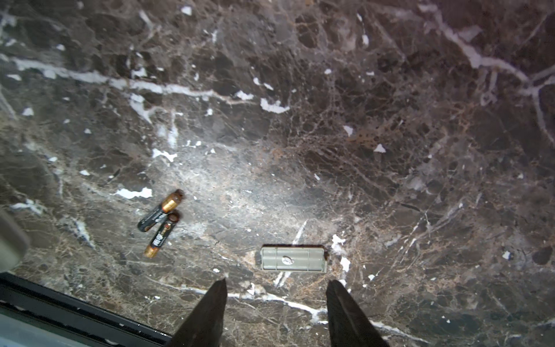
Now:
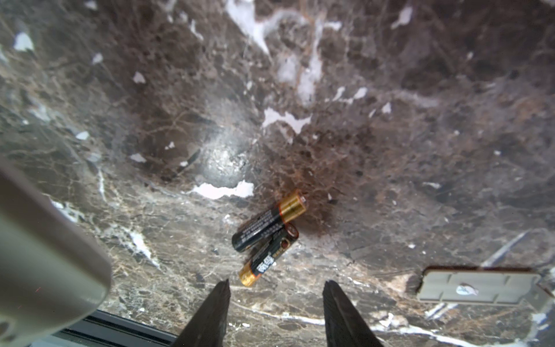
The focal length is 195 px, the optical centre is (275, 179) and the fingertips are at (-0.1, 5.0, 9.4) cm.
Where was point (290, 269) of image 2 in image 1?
[180, 248]
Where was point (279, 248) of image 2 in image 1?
[164, 228]
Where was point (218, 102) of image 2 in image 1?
[128, 145]
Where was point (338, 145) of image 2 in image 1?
[193, 168]
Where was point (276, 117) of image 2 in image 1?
[159, 153]
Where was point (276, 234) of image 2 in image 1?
[163, 219]
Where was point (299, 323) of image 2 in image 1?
[194, 294]
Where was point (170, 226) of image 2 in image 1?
[103, 216]
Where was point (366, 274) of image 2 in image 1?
[228, 251]
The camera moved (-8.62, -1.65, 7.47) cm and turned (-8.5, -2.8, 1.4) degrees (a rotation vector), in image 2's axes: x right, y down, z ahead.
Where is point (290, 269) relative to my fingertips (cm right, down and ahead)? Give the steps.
Same point in image 1: (180, 248)
Lens distortion: small
Corrected for the turn = (180, 248) rotated by (8.5, 2.8, -1.4) degrees = (196, 218)
Disparity in x = 196 - 290 = -94 px
Pixels from centre = 196 - 275 = -79 px
Depth = (focal length * move right - pixels from centre * move ahead) / disparity = (195 * (-8.62) - (-79) * 7.47) / (-94) = (-1680.9 - (-590.13)) / (-94) = -1090.77 / (-94) = 11.6 cm
Right of the camera: about 0.9 cm
Down from the camera: about 5.0 cm
Offset = (right, down, depth) - fingertips = (0.9, 5.0, 11.6) - (-0.1, 5.0, 9.4) = (1.0, 0.0, 2.2) cm
Would closing now pinch that exact spot? no
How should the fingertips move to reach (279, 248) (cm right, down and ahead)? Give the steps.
Same point in image 1: (164, 228)
Lens distortion: small
Corrected for the turn = (164, 228) rotated by (8.5, 2.8, -1.4) degrees = (180, 200)
Disparity in x = 180 - 279 = -99 px
Pixels from centre = 180 - 275 = -95 px
Depth = (focal length * move right - pixels from centre * move ahead) / disparity = (195 * (-8.62) - (-95) * 7.47) / (-99) = (-1680.9 - (-709.65)) / (-99) = -971.25 / (-99) = 9.8 cm
Right of the camera: about 0.2 cm
Down from the camera: about 3.2 cm
Offset = (right, down, depth) - fingertips = (0.2, 3.2, 9.8) - (-0.1, 5.0, 9.4) = (0.3, -1.8, 0.4) cm
Would closing now pinch that exact spot? maybe
